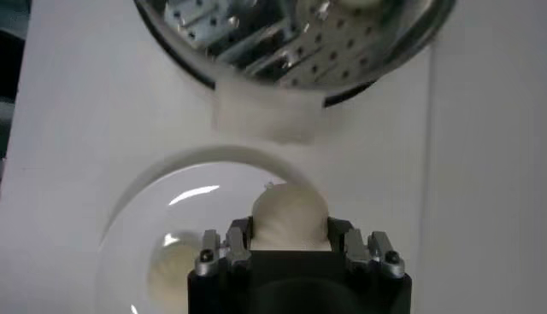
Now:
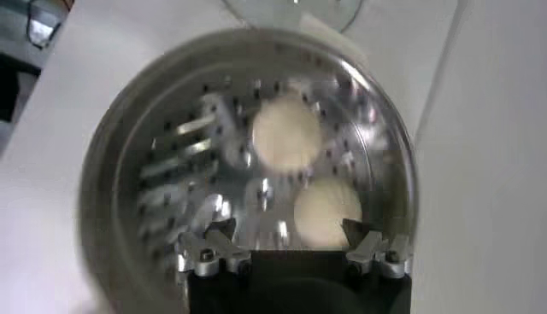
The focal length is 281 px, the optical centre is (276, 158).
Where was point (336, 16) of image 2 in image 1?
out of view
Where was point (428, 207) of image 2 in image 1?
[452, 73]
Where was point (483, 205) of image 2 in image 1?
[510, 62]
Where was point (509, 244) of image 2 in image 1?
out of view
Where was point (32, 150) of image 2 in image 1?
[42, 68]
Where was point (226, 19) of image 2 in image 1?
out of view
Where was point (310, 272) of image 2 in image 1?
on the gripper
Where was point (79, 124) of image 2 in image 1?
[81, 37]
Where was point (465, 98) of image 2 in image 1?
out of view
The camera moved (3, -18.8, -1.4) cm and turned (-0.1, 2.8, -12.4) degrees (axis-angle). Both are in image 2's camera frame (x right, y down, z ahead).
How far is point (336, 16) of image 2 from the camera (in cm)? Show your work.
In image 1: out of view, so can't triangulate
Depth by eye ≈ 50.6 cm
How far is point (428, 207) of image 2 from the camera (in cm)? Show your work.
In image 1: (452, 73)
Lens distortion: small
Corrected for the turn = (452, 73) rotated by (0.1, -2.8, 12.4) degrees = (447, 112)
Parallax in y = 112 - 207 = -95 px
Pixels from centre = 112 - 158 = -46 px
Depth = (focal length × move down - pixels from centre × move ahead) / parallax = (281 × (-18.8) - (-46) × (-1.4)) / (-95) = (-5282.8 - 64.4) / (-95) = -5347.2 / (-95) = 56.3 cm
